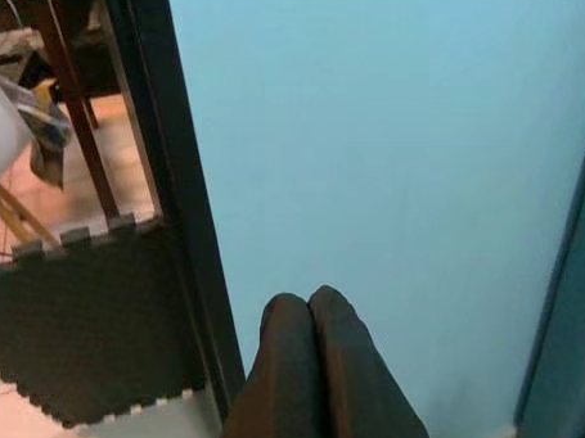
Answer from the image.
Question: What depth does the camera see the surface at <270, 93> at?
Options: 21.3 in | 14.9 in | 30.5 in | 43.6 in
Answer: 14.9 in

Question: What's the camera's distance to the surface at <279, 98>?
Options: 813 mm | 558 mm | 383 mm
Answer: 383 mm

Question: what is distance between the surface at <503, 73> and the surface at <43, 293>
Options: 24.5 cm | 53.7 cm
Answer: 53.7 cm

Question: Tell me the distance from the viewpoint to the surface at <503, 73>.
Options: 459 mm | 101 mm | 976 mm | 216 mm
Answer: 459 mm

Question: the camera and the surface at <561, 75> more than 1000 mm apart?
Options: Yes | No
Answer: No

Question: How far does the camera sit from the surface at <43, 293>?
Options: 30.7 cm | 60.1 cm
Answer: 60.1 cm

